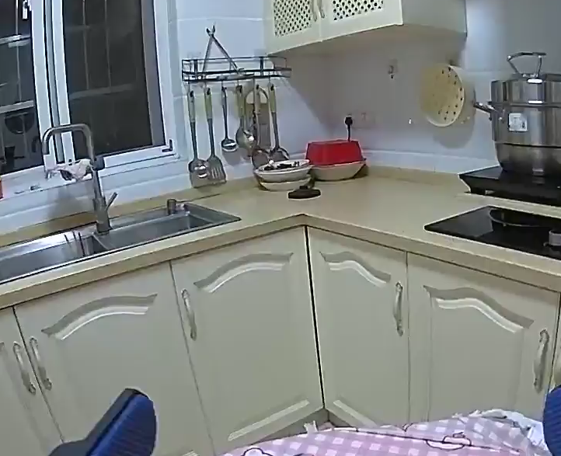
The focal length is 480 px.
Prompt: How far is point (x=423, y=384) from where the picture was taken? Give it in meters.
Response: 1.1 meters

Prompt: What's the depth to point (x=32, y=224)? Give it in meters.
Response: 1.6 meters

Prompt: How far into the scene is point (x=483, y=296), counting from the camera? Give it in meters.
Response: 0.9 meters

Prompt: Which one is closer to the lens, point (x=320, y=29) or point (x=537, y=95), in this image?
Response: point (x=537, y=95)

Prompt: How far is point (x=444, y=159) from where the picture was taken? Give it in meters.
Response: 1.7 meters

